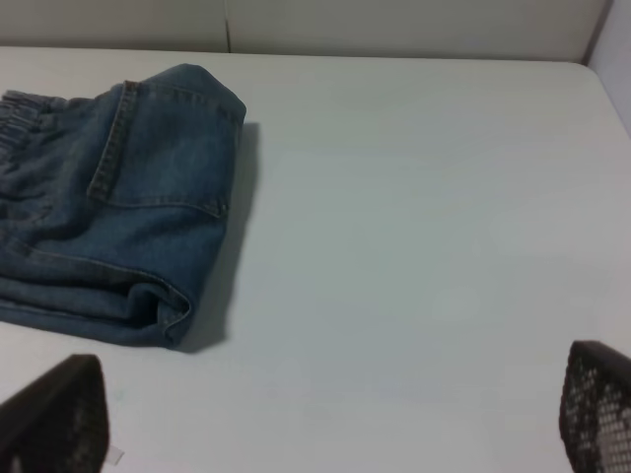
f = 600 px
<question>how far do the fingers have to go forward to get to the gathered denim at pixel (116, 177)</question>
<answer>approximately 0.365 meters</answer>
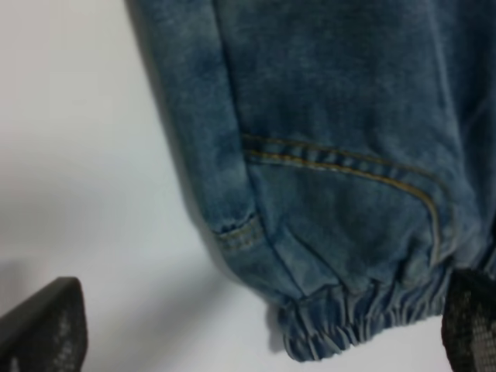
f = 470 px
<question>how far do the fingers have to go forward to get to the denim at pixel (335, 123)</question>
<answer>approximately 0.044 meters</answer>
